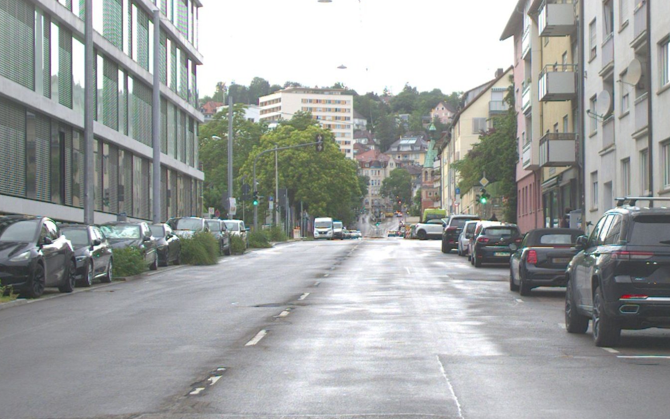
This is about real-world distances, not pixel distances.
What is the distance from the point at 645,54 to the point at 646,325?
33.3m

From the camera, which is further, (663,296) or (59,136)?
(59,136)

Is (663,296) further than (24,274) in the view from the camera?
No

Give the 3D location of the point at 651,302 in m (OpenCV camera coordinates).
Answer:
(3.84, 1.12, 20.55)

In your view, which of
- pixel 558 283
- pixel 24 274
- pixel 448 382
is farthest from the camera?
pixel 558 283

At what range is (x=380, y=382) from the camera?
56.9 feet

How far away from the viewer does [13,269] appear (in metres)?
33.0

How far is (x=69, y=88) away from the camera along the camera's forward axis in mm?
61229

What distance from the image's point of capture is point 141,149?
78.0 m

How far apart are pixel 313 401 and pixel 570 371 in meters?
4.50

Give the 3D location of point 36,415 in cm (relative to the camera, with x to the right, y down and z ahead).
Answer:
(-261, 179, 1489)

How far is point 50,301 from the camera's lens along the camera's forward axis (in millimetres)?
33354

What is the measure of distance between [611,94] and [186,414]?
4909 centimetres

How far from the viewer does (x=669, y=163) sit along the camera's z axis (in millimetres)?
48100

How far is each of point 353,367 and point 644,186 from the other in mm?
36582

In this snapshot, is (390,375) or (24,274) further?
(24,274)

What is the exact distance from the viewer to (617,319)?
21.0 metres

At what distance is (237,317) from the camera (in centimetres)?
2824

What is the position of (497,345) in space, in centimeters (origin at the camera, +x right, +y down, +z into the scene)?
(215, 178, 2243)

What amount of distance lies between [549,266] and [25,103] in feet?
78.6

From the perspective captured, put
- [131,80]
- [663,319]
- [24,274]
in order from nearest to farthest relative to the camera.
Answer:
[663,319]
[24,274]
[131,80]

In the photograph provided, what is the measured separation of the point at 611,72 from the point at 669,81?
1391cm

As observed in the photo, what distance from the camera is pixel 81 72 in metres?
63.6
